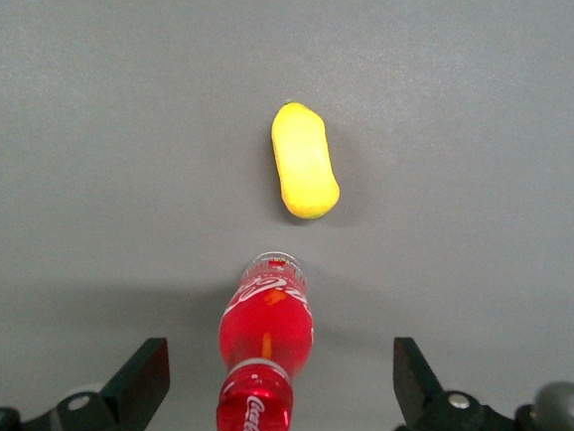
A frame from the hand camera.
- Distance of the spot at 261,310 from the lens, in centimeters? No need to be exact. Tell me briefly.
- Estimated at 19 cm.
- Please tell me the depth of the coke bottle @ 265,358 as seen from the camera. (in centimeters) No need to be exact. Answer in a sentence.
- I'd say 16 cm.
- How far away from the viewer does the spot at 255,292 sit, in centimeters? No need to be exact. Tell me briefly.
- About 21 cm.
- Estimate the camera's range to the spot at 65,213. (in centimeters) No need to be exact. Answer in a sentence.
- I'd estimate 31 cm.
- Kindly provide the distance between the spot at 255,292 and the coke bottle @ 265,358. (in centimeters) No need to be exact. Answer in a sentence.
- My estimate is 5 cm.
